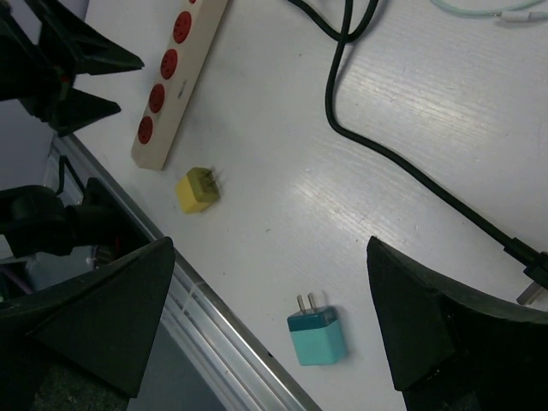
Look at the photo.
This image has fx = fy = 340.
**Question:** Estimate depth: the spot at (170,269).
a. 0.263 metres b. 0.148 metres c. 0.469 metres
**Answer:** b

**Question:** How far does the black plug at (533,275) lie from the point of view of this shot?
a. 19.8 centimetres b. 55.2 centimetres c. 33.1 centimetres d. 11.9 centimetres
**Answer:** a

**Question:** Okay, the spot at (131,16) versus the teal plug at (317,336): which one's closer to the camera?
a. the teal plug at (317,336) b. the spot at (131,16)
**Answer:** a

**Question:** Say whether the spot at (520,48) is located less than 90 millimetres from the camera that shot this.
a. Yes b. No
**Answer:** b

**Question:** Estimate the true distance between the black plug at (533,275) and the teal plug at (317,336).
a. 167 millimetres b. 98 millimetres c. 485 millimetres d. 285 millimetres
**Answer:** a

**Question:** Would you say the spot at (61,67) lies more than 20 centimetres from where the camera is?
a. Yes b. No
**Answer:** a

